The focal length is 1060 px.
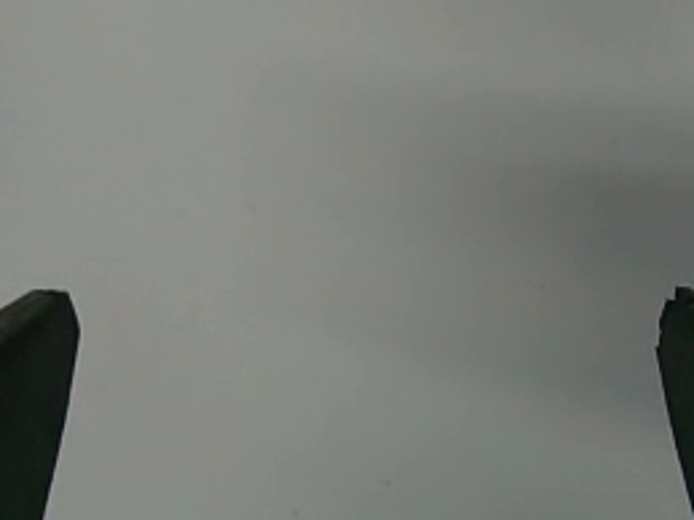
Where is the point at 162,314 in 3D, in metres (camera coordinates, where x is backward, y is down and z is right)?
(-0.403, 0.020, -0.069)

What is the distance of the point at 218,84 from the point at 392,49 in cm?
7.1

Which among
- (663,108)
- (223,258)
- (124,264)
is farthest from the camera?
(124,264)

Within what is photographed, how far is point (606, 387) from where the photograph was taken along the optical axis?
1.041 ft

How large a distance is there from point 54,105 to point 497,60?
0.616 ft

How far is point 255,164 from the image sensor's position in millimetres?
371

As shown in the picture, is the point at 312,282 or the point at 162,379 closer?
the point at 312,282

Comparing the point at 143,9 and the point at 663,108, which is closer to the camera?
the point at 663,108

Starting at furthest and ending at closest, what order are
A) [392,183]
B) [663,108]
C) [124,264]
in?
[124,264] → [392,183] → [663,108]

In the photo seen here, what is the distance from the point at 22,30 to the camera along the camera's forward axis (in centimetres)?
41.9

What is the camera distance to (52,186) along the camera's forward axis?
0.422 m

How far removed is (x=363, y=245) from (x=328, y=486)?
8.7 centimetres

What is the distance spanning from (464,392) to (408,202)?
0.064 meters

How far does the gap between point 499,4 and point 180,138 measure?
0.133m

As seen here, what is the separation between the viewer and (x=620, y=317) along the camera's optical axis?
31.2 centimetres

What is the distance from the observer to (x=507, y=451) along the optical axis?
1.107ft

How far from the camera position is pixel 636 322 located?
0.310 metres

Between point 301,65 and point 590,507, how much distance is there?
0.170 m

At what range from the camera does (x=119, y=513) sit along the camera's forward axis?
16.88 inches

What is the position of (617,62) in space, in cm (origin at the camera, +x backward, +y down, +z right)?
(-30.0, -5.7, 7.9)

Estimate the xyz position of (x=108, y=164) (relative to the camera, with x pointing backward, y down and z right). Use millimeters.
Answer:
(-405, -37, -91)

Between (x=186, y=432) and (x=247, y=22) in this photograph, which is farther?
(x=186, y=432)

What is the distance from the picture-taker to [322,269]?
0.363 m
